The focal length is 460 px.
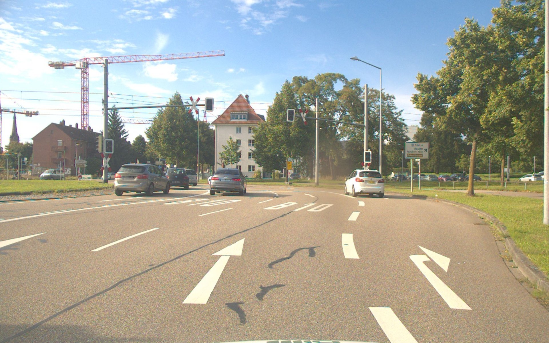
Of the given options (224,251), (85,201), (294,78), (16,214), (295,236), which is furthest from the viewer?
(294,78)

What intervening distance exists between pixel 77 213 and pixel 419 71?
2074cm

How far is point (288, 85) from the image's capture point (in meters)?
54.0

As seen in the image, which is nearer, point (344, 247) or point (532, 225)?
point (344, 247)

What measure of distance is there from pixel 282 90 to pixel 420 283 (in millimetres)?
48617

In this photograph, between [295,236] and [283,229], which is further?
[283,229]

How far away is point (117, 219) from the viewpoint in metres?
13.1

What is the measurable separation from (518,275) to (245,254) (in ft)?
14.6

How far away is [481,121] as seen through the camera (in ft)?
78.8

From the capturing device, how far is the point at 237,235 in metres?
10.5

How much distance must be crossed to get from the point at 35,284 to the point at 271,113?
156 feet

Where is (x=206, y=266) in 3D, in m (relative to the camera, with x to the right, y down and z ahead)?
(-1.14, 1.46, 7.23)

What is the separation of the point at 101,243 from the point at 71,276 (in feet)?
9.15

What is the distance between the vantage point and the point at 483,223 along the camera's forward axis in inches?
547

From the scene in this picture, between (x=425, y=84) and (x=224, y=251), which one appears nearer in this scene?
(x=224, y=251)

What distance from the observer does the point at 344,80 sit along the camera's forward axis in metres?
60.6

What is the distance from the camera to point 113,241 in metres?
9.42

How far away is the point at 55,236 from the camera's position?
9.77 m

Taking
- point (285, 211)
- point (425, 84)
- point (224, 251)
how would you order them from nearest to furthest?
point (224, 251)
point (285, 211)
point (425, 84)

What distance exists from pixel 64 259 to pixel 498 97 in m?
15.1

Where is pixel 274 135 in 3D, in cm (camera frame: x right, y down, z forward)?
(-50, -354, 5188)

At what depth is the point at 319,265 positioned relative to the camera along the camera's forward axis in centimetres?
744

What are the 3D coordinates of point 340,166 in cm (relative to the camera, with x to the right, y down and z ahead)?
(957, -30, 7181)
